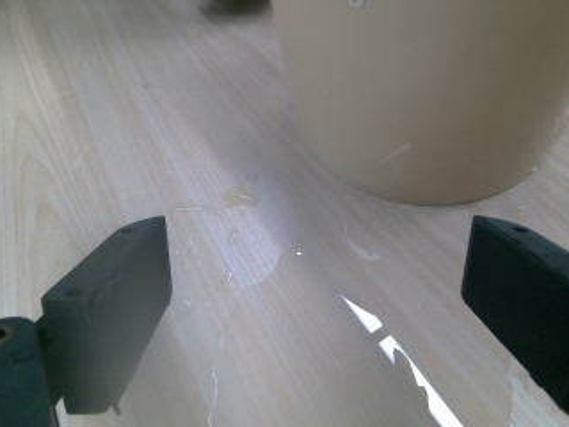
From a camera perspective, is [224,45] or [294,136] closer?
[294,136]

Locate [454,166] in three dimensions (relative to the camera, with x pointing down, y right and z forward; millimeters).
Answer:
(-19, 68, 154)

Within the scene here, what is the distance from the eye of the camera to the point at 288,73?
174 mm

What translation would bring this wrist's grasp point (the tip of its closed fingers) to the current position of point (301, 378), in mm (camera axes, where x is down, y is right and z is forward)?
(54, -2, 30)

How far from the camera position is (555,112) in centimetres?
14.1

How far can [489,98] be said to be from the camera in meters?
0.126

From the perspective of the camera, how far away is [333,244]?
0.171m

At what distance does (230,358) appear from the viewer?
0.487 ft

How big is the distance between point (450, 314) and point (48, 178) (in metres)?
0.211

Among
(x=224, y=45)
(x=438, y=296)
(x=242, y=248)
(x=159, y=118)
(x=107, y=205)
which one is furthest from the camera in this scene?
(x=224, y=45)

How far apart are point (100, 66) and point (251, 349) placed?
0.731 feet

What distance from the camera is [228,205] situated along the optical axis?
0.189 metres

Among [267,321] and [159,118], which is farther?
[159,118]

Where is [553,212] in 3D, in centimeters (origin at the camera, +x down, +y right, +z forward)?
(0.0, 11.9, 17.0)

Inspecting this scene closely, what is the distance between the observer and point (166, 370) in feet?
0.486

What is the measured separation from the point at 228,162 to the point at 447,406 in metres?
0.145

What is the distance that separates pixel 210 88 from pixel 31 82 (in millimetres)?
131

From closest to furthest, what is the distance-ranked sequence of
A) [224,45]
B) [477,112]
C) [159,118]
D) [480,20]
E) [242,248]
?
[480,20] < [477,112] < [242,248] < [159,118] < [224,45]

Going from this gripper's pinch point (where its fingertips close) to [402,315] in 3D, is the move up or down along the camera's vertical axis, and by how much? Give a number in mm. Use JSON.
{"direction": "down", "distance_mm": 34}

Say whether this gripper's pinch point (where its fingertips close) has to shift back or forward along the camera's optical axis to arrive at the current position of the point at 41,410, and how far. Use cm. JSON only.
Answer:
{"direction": "back", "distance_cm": 6.6}

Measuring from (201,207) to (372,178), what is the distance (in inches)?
3.25

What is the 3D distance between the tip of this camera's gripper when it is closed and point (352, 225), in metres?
0.068

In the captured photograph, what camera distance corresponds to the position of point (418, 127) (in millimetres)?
140

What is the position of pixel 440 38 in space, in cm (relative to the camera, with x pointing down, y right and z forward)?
(-5.0, 4.4, 10.9)

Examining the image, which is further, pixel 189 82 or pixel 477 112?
pixel 189 82

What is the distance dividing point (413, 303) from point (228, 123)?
0.137 metres

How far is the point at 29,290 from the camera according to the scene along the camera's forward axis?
173 millimetres
